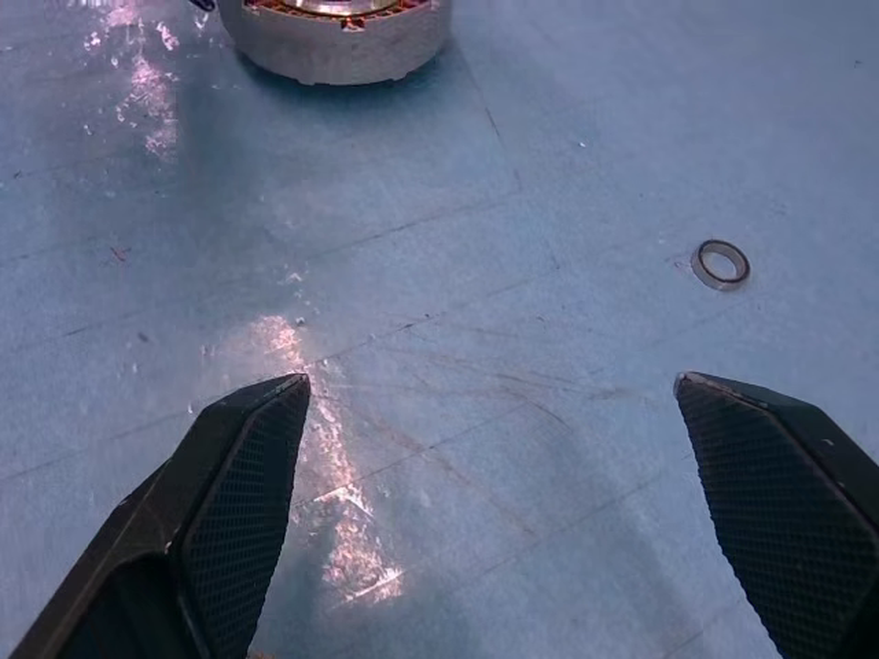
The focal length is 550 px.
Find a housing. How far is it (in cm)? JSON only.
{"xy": [337, 41], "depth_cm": 20.0}
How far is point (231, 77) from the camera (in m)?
0.221
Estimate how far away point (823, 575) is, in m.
0.065
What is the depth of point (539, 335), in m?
0.172
